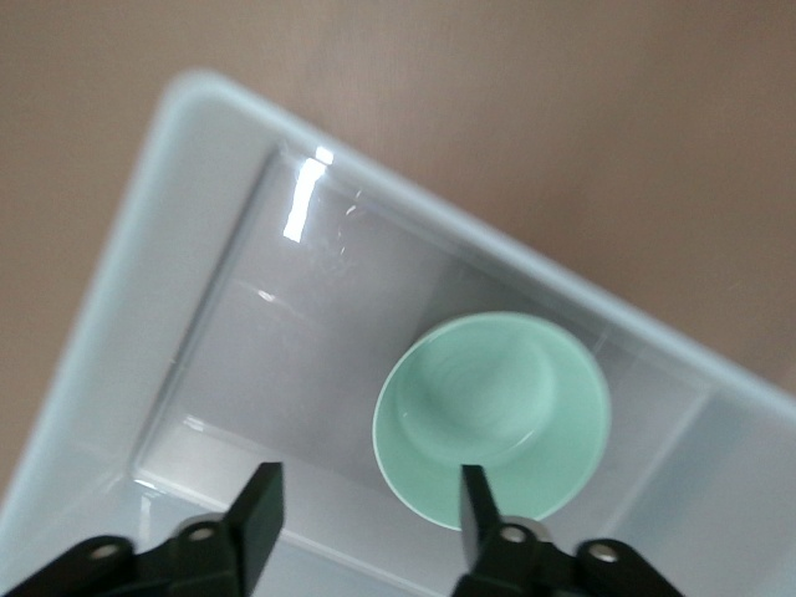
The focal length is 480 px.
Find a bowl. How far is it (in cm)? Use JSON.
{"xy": [491, 417], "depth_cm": 27.5}
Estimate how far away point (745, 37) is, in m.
0.231
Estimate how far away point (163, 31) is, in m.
0.230
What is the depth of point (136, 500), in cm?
27.8
